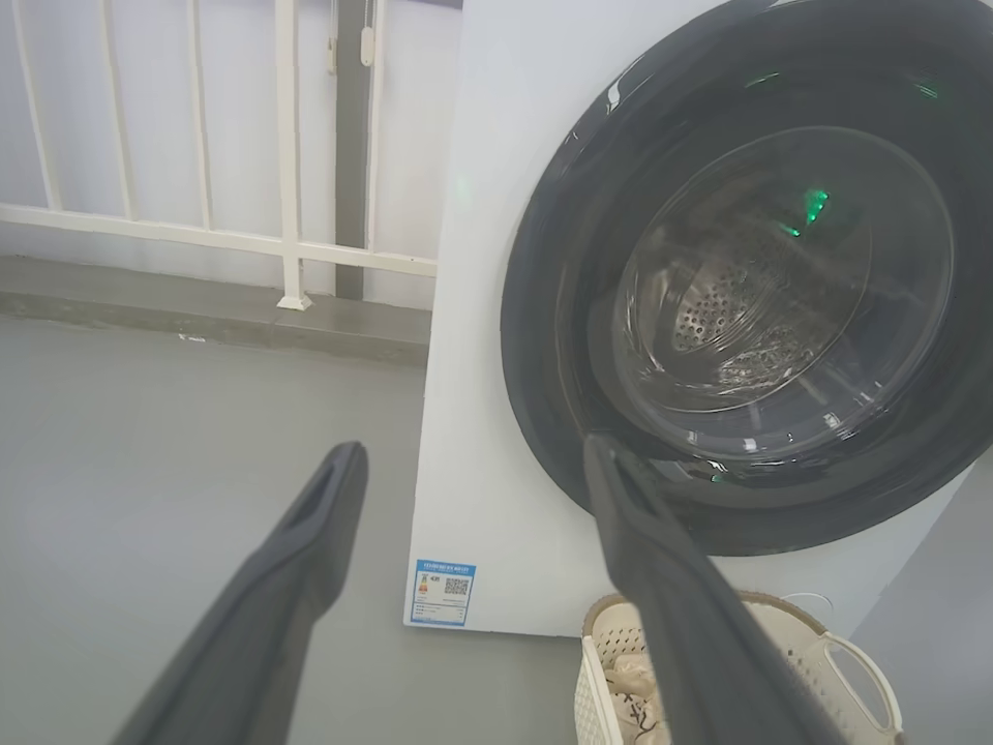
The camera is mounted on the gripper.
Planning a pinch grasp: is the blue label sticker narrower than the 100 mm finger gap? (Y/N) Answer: Y
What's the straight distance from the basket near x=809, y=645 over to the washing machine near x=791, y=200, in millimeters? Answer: roughly 483 mm
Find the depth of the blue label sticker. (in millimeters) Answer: roughly 578 mm
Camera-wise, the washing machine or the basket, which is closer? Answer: the washing machine
